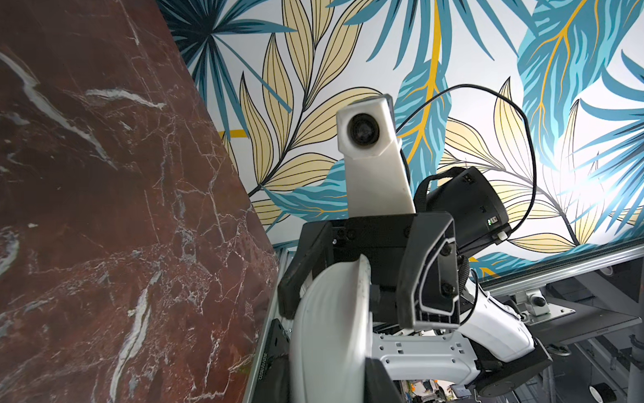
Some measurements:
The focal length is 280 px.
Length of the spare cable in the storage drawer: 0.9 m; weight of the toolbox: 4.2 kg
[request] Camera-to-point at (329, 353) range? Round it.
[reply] approx. 0.08 m
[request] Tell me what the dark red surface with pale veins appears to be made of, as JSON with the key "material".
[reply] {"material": "marble or a marble-look material"}
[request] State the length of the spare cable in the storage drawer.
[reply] 0.9 m
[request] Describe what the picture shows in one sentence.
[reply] A black gripper holds a smooth white object beside a dark red marbled surface, with a white and black robot arm and a backdrop of blue and yellow leaves behind it.
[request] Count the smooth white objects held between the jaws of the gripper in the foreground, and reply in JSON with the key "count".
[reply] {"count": 1}
